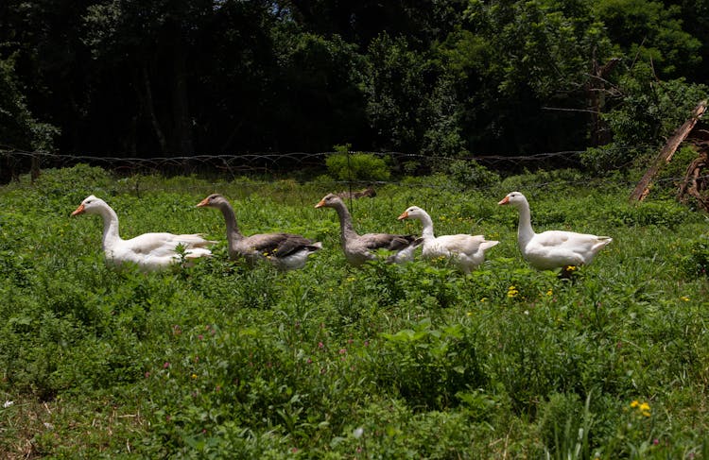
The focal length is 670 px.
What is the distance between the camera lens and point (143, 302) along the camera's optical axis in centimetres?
614

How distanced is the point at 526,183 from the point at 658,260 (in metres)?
11.0

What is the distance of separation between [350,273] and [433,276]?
156 centimetres

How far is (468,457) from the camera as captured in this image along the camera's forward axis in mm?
3674

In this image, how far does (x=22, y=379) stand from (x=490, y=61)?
81.3 ft

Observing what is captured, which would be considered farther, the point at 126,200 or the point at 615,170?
the point at 615,170

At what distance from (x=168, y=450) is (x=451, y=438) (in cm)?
166

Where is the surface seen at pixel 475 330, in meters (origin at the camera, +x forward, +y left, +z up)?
(4.60, -0.82, -0.69)

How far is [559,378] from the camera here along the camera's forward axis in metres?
4.19

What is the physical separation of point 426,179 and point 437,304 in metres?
15.4

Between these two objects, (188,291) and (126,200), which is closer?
(188,291)

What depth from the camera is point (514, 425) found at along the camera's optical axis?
13.1 ft

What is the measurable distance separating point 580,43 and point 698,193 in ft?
31.9

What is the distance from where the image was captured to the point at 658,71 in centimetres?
2672

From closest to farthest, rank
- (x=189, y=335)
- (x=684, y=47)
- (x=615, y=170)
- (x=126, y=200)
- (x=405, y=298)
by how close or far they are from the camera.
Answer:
(x=189, y=335) < (x=405, y=298) < (x=126, y=200) < (x=615, y=170) < (x=684, y=47)

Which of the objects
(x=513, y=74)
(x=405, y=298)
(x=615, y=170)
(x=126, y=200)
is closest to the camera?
(x=405, y=298)

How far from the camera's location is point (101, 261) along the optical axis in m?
7.77

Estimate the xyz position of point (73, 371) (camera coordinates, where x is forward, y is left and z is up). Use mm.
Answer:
(4980, 2082, -1050)

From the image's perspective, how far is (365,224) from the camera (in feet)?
36.8

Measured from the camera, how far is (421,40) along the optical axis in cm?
3231

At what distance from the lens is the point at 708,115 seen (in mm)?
13836

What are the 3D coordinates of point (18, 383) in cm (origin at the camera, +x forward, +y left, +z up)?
(498, 249, -113)

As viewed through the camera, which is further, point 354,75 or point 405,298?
point 354,75
